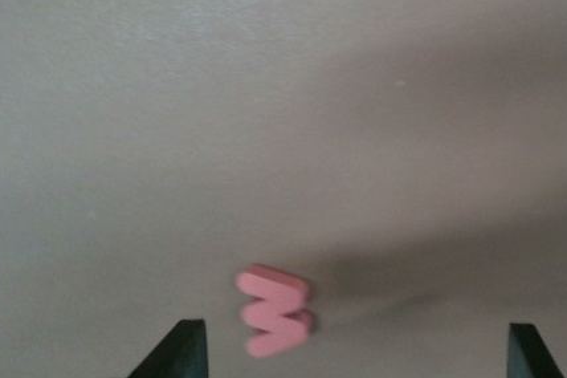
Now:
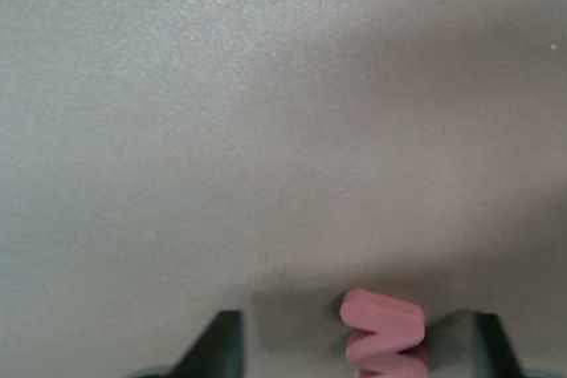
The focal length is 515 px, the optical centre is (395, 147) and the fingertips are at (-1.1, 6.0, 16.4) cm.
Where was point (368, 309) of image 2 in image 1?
[260, 281]
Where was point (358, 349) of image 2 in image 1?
[250, 312]
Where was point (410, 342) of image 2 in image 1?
[291, 308]
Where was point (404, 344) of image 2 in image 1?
[287, 309]
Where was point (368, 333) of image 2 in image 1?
[259, 299]
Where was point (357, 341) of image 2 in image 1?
[249, 306]
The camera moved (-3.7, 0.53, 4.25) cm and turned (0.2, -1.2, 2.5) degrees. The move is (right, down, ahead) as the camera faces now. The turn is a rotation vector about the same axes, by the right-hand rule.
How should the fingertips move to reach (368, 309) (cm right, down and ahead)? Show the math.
In image 1: (260, 281)
Lens distortion: small
Without the rotation = (260, 281) rotated by (-0.2, 1.2, -2.5) degrees = (277, 288)
Shift in x = 277 − 368 = -91 px
Pixels from centre = 277 − 395 = -118 px
Depth = (focal length × move right − pixels from centre × move ahead) ÷ shift = (515 × (-3.7) − (-118) × 4.25) ÷ (-91) = (-1905.5 − (-501.5)) ÷ (-91) = -1404 ÷ (-91) = 15.4 cm
Right of the camera = (x − centre x) × depth ÷ focal length = (368 − 395) × 15.4 ÷ 515 = -0.8 cm
Down from the camera = (y − centre y) × depth ÷ focal length = (309 − 147) × 15.4 ÷ 515 = 4.8 cm
Offset = (right, down, depth) − fingertips = (-0.8, 4.8, 15.4) − (-1.1, 6.0, 16.4) = (0.3, -1.2, -1.0) cm
Between the fingers? maybe
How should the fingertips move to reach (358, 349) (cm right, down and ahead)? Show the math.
In image 1: (250, 312)
Lens distortion: small
Without the rotation = (250, 312) rotated by (-0.2, 1.2, -2.5) degrees = (269, 319)
Shift in x = 269 − 358 = -89 px
Pixels from centre = 269 − 395 = -126 px
Depth = (focal length × move right − pixels from centre × move ahead) ÷ shift = (515 × (-3.7) − (-126) × 4.25) ÷ (-89) = (-1905.5 − (-535.5)) ÷ (-89) = -1370 ÷ (-89) = 15.4 cm
Right of the camera = (x − centre x) × depth ÷ focal length = (358 − 395) × 15.4 ÷ 515 = -1.1 cm
Down from the camera = (y − centre y) × depth ÷ focal length = (349 − 147) × 15.4 ÷ 515 = 6.0 cm
Offset = (right, down, depth) − fingertips = (-1.1, 6.0, 15.4) − (-1.1, 6.0, 16.4) = (0.0, 0.0, -1.0) cm
Between the fingers? yes
